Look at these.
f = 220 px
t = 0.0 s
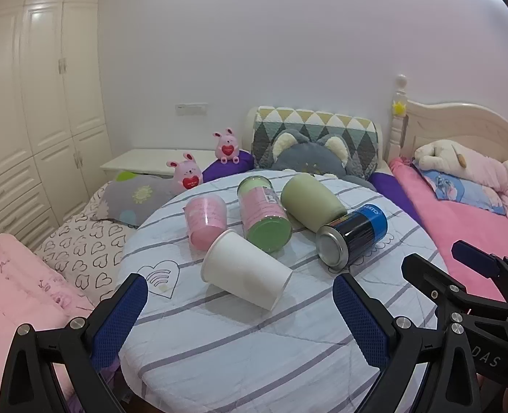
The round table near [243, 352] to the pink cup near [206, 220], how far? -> The estimated distance from the pink cup near [206, 220] to the round table near [243, 352] is 0.181 meters.
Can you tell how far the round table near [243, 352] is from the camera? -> In camera coordinates, the round table near [243, 352] has a depth of 0.191 meters.
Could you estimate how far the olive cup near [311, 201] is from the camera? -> The depth of the olive cup near [311, 201] is 0.348 meters.
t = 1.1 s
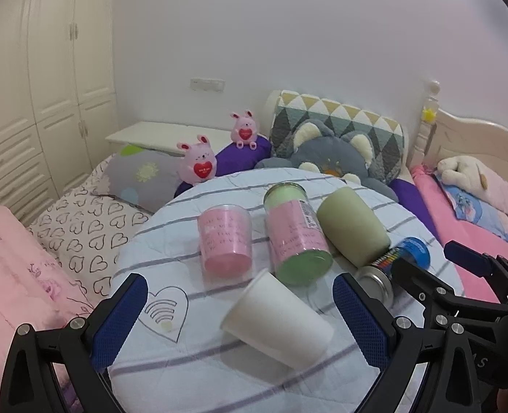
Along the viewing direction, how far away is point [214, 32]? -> The scene depth at point [214, 32] is 1.017 meters.
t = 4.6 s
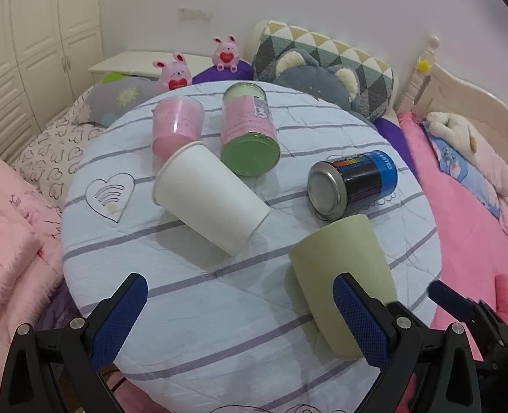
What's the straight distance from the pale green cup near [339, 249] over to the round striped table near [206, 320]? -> The 3D distance between the pale green cup near [339, 249] and the round striped table near [206, 320] comes to 0.117 meters.
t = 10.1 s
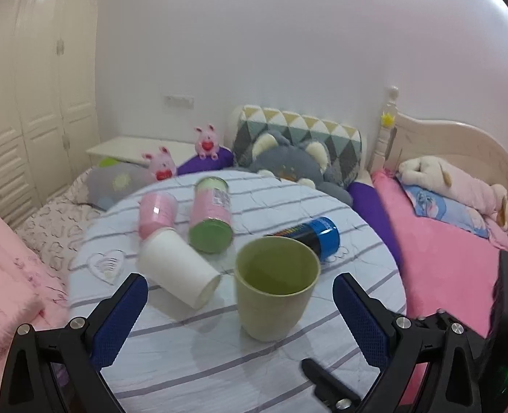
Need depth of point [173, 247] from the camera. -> The image puts point [173, 247] at a depth of 0.241 meters.
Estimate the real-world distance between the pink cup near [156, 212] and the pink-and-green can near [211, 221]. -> Between the pink cup near [156, 212] and the pink-and-green can near [211, 221], the distance is 0.088 meters.
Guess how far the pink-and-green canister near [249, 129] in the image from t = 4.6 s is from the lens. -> The scene depth at the pink-and-green canister near [249, 129] in the image from t = 4.6 s is 0.219 meters.
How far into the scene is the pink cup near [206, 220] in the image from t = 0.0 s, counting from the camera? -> Seen from the camera, the pink cup near [206, 220] in the image from t = 0.0 s lies at a depth of 0.306 meters.
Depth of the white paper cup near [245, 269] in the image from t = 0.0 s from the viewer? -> The depth of the white paper cup near [245, 269] in the image from t = 0.0 s is 0.227 meters.
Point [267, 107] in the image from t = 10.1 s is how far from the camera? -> The image puts point [267, 107] in the image from t = 10.1 s at a depth of 1.218 meters.
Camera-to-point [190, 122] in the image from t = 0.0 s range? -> The distance between the lens and point [190, 122] in the image from t = 0.0 s is 1.428 meters.
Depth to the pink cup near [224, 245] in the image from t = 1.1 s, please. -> In camera coordinates, the pink cup near [224, 245] in the image from t = 1.1 s has a depth of 0.231 meters.
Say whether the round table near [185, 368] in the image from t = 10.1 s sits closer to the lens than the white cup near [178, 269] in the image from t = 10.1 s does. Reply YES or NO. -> YES
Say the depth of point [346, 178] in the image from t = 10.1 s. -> From the lens, point [346, 178] in the image from t = 10.1 s is about 1.040 meters away.
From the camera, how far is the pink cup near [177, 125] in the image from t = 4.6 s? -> The camera is separated from the pink cup near [177, 125] in the image from t = 4.6 s by 0.222 meters.
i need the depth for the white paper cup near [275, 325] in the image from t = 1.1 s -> Relative to the camera, the white paper cup near [275, 325] in the image from t = 1.1 s sits at a depth of 0.159 meters.
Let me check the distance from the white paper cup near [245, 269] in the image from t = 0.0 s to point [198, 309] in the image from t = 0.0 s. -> The white paper cup near [245, 269] in the image from t = 0.0 s and point [198, 309] in the image from t = 0.0 s are 0.077 meters apart.
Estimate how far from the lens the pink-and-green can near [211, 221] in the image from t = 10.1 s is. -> From where the picture was taken, the pink-and-green can near [211, 221] in the image from t = 10.1 s is about 0.300 meters away.
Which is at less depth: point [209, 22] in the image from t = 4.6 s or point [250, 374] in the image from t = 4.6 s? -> Comparing how far point [209, 22] in the image from t = 4.6 s and point [250, 374] in the image from t = 4.6 s are from the camera, the nearer is point [250, 374] in the image from t = 4.6 s.
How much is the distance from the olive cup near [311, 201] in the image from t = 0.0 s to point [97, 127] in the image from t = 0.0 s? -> The vector from the olive cup near [311, 201] in the image from t = 0.0 s to point [97, 127] in the image from t = 0.0 s has a length of 1.983 meters.
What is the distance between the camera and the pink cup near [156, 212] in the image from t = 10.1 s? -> The pink cup near [156, 212] in the image from t = 10.1 s lies at roughly 0.311 meters from the camera.
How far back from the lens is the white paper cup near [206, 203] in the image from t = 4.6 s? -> The estimated depth of the white paper cup near [206, 203] in the image from t = 4.6 s from the camera is 0.169 meters.
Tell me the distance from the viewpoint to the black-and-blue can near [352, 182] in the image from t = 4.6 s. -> In camera coordinates, the black-and-blue can near [352, 182] in the image from t = 4.6 s has a depth of 0.210 meters.
